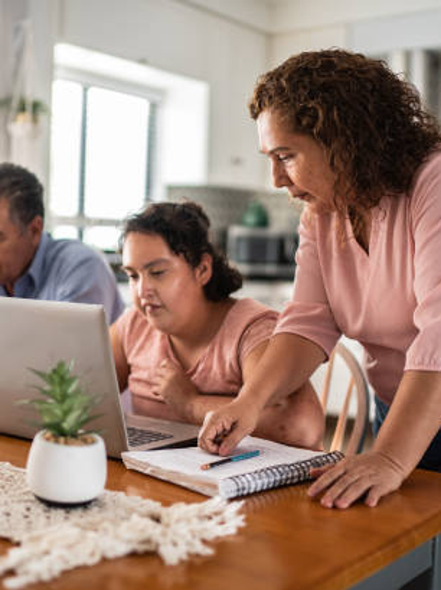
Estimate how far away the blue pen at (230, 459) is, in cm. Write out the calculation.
Edge pixels: (200, 467), (260, 452)
True size across the view ≈ 9.4 cm
Apparent size = √((260 − 200)² + (467 − 452)²) = 62 px
Focal length ≈ 760 px
Depth = focal length × true size / apparent size = 760 × 9.4 / 62 = 115.2 cm
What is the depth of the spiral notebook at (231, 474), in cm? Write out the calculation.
Edge pixels: (145, 474), (341, 452)
True size across the view ≈ 28.8 cm
Apparent size = √((341 − 145)² + (474 − 452)²) = 197 px
Depth = focal length × true size / apparent size = 760 × 28.8 / 197 = 111.1 cm
